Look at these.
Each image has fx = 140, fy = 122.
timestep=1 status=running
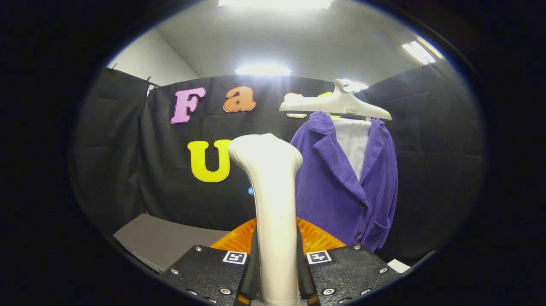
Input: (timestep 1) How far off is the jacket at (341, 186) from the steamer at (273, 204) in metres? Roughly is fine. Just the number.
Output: 0.26
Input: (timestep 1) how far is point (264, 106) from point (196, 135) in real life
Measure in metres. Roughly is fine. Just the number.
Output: 0.53
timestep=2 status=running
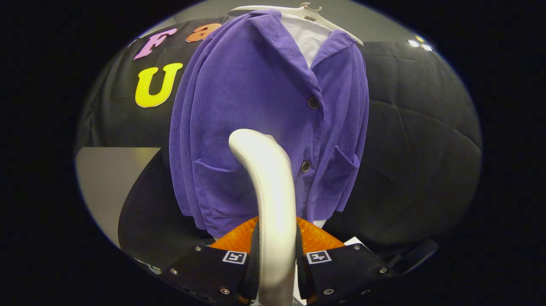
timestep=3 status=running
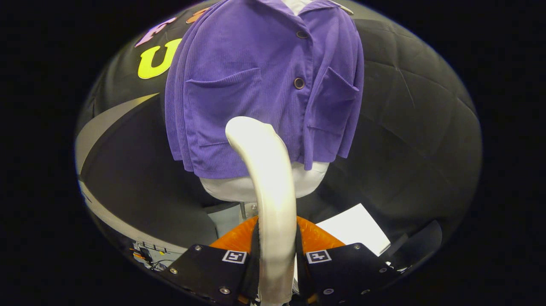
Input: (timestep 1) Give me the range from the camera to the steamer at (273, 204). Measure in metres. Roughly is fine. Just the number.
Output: 0.11
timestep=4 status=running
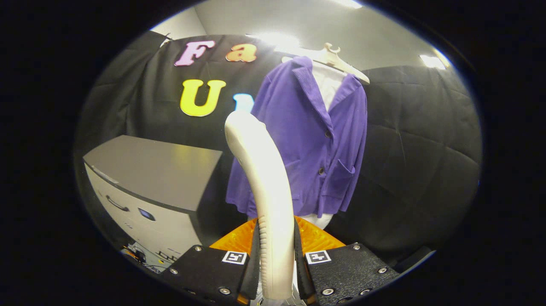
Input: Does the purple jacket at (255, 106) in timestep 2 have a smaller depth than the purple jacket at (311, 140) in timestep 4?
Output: Yes.
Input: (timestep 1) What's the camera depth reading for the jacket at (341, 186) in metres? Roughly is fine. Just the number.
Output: 0.31
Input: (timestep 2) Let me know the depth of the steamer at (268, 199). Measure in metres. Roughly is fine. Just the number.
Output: 0.11
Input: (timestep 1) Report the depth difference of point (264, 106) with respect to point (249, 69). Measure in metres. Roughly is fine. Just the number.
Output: -1.29
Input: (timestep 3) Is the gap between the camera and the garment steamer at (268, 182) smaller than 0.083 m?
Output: No.
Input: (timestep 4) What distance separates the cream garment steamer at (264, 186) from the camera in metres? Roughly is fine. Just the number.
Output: 0.11
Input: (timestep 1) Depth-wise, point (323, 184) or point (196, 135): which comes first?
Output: point (323, 184)
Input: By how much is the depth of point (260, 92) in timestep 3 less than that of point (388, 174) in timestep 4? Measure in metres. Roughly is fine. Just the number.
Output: 0.36
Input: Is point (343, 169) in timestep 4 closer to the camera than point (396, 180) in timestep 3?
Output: Yes.
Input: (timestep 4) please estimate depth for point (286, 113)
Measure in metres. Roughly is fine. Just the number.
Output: 0.32
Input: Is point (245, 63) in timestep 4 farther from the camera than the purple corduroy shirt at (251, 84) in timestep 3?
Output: Yes.
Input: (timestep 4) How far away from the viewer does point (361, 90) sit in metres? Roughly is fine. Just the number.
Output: 0.32
